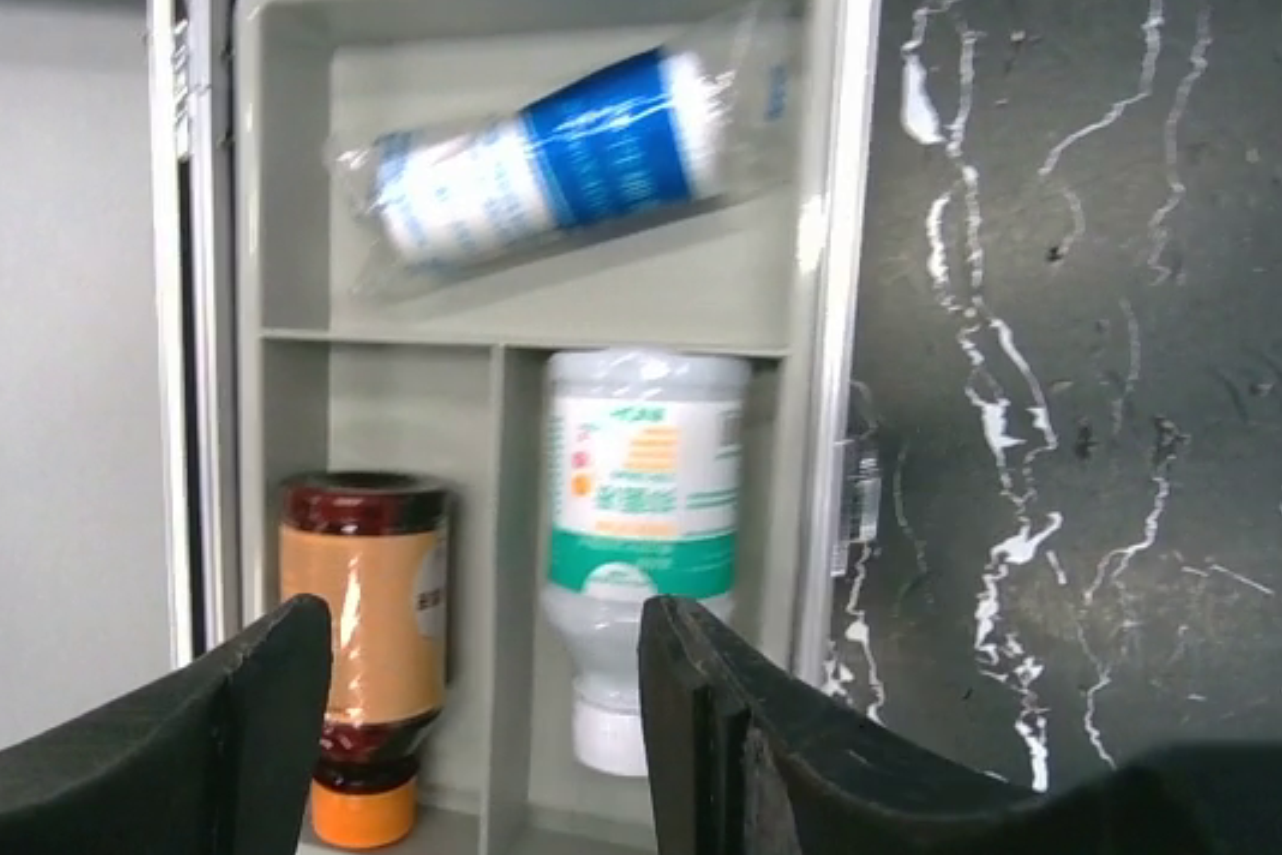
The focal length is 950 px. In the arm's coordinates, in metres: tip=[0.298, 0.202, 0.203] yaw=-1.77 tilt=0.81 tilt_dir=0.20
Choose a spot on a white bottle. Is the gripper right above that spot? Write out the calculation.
White bottle: pixel (642, 419)
Where the gripper would land: (601, 542)
Gap right in the picture: about 0.009 m
Gap up in the picture: about 0.027 m
Picture right, in the arm's axes = (cos(yaw), sin(yaw)) = (cos(-1.77), sin(-1.77)) = (-0.198, -0.980)
Picture up, in the arm's axes = (-sin(yaw), cos(yaw)) = (0.980, -0.198)
Move = gap right * picture right + gap up * picture up = 0.009 * (-0.198, -0.980) + 0.027 * (0.980, -0.198) = (0.025, -0.014) m
Goal = tip + move = (0.298, 0.202) + (0.025, -0.014) = (0.323, 0.188) m
Length of the move = sqrt(0.025^2 + (-0.014)^2) = 0.029 m
Lined up (within 0.02 m)? 0.029 >= 0.02, so no
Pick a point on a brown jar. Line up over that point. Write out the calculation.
Brown jar: pixel (366, 534)
Where the gripper would land: (601, 542)
Gap right in the picture: about -0.059 m
Gap up in the picture: about -0.003 m
Picture right, in the arm's axes = (cos(yaw), sin(yaw)) = (cos(-1.77), sin(-1.77)) = (-0.198, -0.980)
Picture up, in the arm's axes = (-sin(yaw), cos(yaw)) = (0.980, -0.198)
Move = gap right * picture right + gap up * picture up = -0.059 * (-0.198, -0.980) + (-0.003) * (0.980, -0.198) = (0.009, 0.058) m
Goal = tip + move = (0.298, 0.202) + (0.009, 0.058) = (0.307, 0.260) m
Length of the move = sqrt(0.009^2 + 0.058^2) = 0.059 m
Lined up before moving (within 0.02 m)? 0.059 >= 0.02, so no
